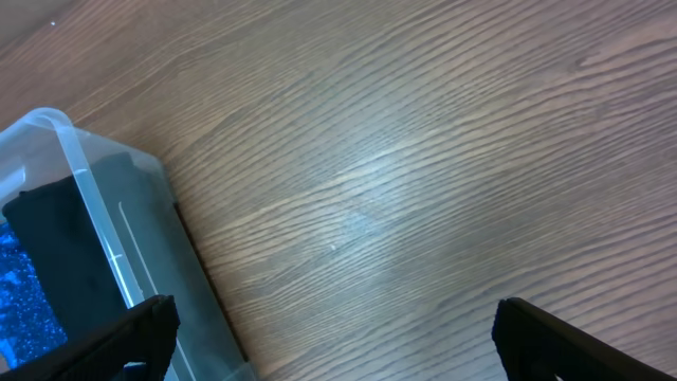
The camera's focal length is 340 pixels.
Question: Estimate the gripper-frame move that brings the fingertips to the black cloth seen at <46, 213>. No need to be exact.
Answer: It's 0.29 m to the left, 0.09 m down and 0.23 m forward.

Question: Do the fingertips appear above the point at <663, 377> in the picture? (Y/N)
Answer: Y.

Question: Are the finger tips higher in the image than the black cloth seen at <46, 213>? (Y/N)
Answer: N.

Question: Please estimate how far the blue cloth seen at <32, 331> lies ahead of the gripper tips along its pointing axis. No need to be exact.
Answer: 0.20 m from the fingertips.

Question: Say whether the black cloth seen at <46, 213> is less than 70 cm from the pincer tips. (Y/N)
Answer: Y

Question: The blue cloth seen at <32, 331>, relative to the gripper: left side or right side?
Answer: I'm going with left.

